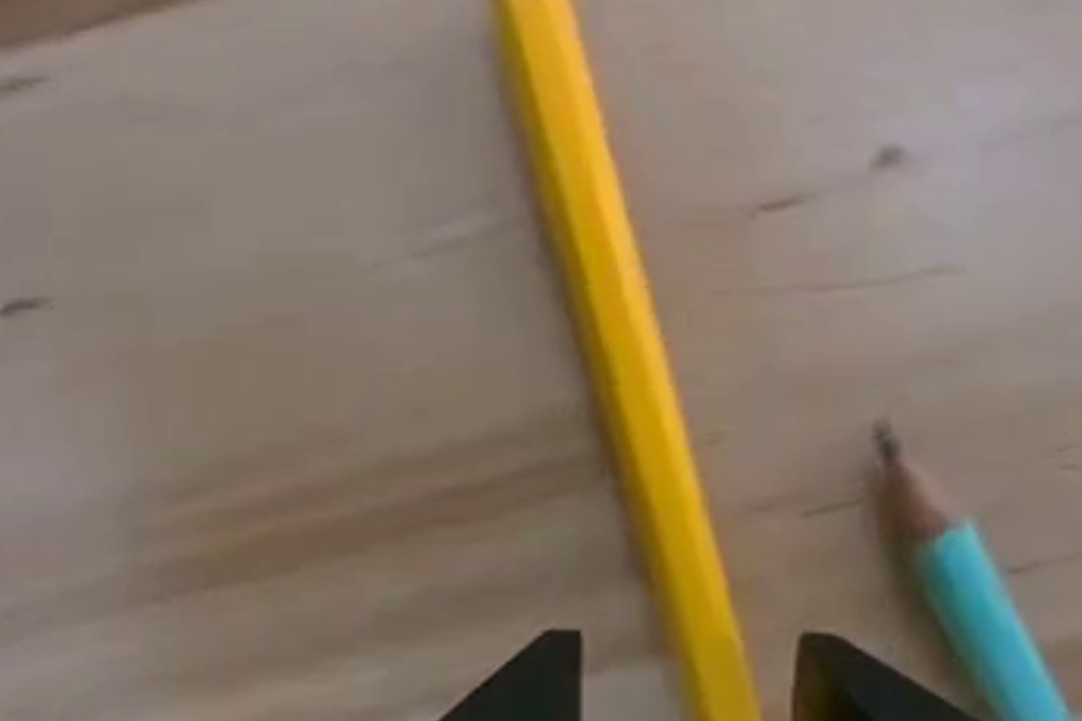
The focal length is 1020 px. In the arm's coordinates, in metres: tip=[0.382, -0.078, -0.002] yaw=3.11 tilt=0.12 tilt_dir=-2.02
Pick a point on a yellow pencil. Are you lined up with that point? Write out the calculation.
Yellow pencil: at (537, 23)
Where the gripper would land: (699, 664)
Gap right in the image ≈ -0.016 m
Gap up in the image ≈ 0.067 m
Image right, in the arm's axes = (cos(yaw), sin(yaw)) = (cos(3.11), sin(3.11)) = (-1.000, 0.032)
Image up, in the arm's axes = (-sin(yaw), cos(yaw)) = (-0.032, -1.000)
Move = gap right × image right + gap up × image up = -0.016 × (-1.000, 0.032) + 0.067 × (-0.032, -1.000) = (0.014, -0.068) m
Goal = tip + move = (0.382, -0.078) + (0.014, -0.068) = (0.396, -0.146) m
Distance to move = √(0.014² + (-0.068)²) = 0.069 m
Lined up (within 0.02 m)? 0.069 ≥ 0.02, so no
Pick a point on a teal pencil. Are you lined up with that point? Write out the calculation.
Teal pencil: at (964, 587)
Where the gripper would land: (699, 664)
Gap right in the image ≈ 0.030 m
Gap up in the image ≈ 0.009 m
Image right, in the arm's axes = (cos(yaw), sin(yaw)) = (cos(3.11), sin(3.11)) = (-1.000, 0.032)
Image up, in the arm's axes = (-sin(yaw), cos(yaw)) = (-0.032, -1.000)
Move = gap right × image right + gap up × image up = 0.030 × (-1.000, 0.032) + 0.009 × (-0.032, -1.000) = (-0.030, -0.008) m
Goal = tip + move = (0.382, -0.078) + (-0.030, -0.008) = (0.352, -0.086) m
Distance to move = √((-0.030)² + (-0.008)²) = 0.031 m
Lined up (within 0.02 m)? 0.031 ≥ 0.02, so no
